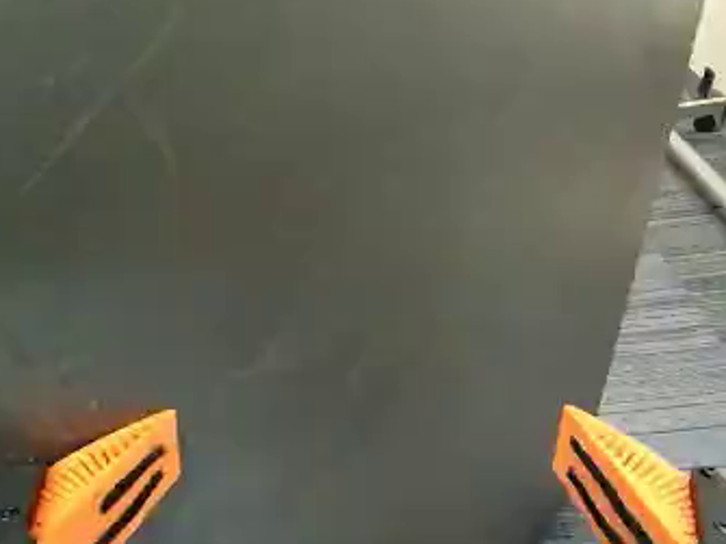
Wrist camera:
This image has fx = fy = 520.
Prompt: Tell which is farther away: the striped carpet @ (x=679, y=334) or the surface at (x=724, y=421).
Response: My answer is the striped carpet @ (x=679, y=334).

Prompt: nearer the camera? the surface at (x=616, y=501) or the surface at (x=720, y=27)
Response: The surface at (x=616, y=501) is closer to the camera.

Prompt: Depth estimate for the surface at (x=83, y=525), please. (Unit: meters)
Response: 0.130m or so.

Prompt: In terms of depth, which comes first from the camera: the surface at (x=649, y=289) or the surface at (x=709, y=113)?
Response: I'd say the surface at (x=649, y=289).

